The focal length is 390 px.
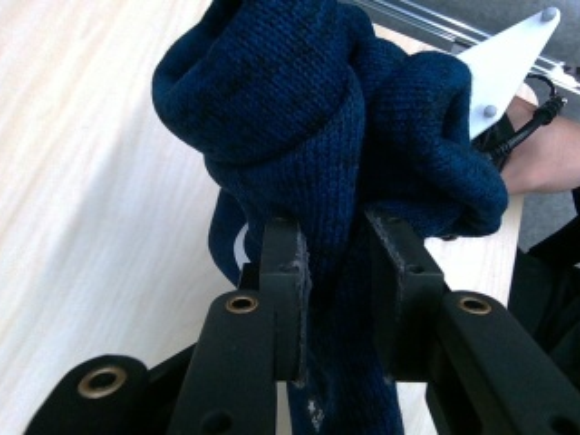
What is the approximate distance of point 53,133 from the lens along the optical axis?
327mm

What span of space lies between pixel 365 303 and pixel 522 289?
1.403 feet

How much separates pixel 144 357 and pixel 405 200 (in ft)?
0.825

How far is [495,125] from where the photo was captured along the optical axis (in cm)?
23.5

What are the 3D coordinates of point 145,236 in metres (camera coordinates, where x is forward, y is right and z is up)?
(0.313, -0.114, -0.015)

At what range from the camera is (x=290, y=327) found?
0.079 meters

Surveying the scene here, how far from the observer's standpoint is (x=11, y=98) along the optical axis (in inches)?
13.02

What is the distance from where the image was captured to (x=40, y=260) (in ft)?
0.981

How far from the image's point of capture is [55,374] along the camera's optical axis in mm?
280

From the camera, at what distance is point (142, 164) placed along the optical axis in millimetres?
329

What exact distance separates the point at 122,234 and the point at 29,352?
10.2 centimetres

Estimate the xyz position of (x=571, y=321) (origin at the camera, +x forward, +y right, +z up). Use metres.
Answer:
(0.411, 0.302, -0.112)

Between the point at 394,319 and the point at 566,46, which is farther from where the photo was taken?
the point at 566,46

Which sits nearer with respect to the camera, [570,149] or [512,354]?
[512,354]

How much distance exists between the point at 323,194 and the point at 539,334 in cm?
43.9

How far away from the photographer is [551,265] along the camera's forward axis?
0.493m

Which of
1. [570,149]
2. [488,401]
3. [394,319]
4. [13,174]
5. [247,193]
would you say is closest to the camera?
[488,401]
